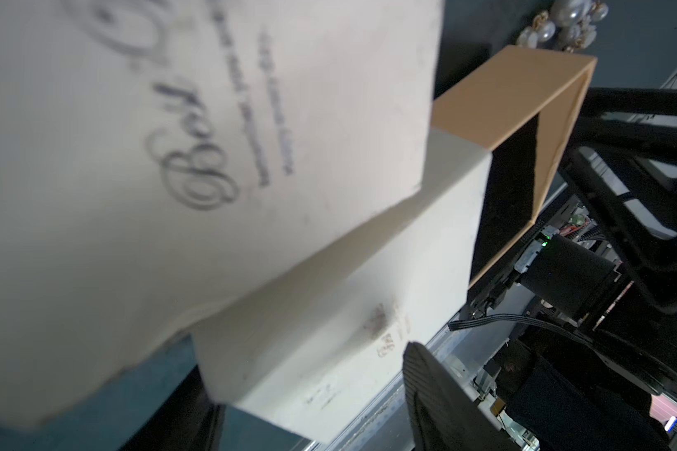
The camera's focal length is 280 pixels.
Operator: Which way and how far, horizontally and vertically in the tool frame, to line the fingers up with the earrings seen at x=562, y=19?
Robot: right by 4.1 inches and up by 4.0 inches
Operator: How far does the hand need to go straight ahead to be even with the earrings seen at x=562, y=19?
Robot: 3.1 inches
